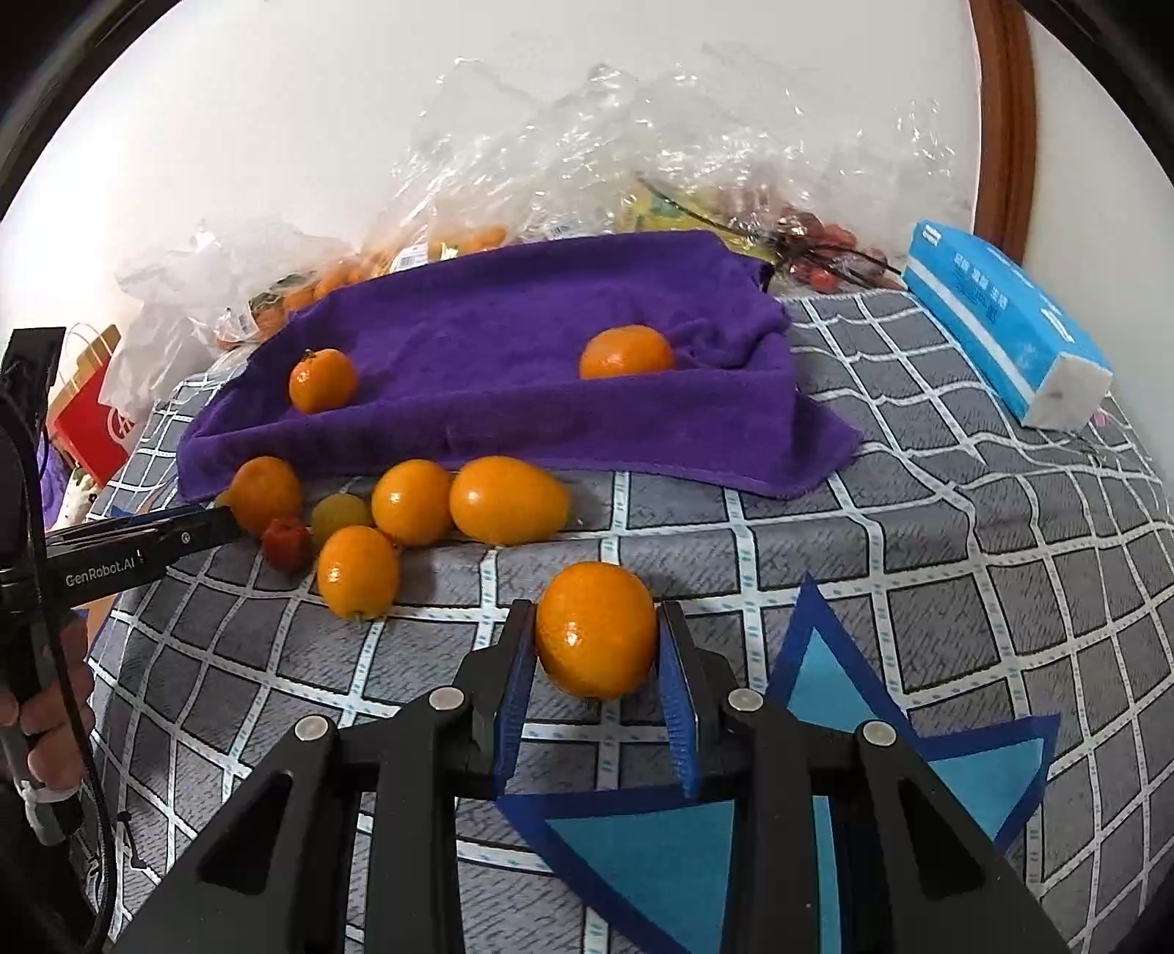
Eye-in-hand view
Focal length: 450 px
**Is pulling the small red fruit near (287, 544) to the left in the photo a way to move it away from the orange near (596, 614)?**
Yes

**If this photo were flipped left-to-right, would the orange near (596, 614) be to the left or right of the small red fruit near (287, 544)?**
Left

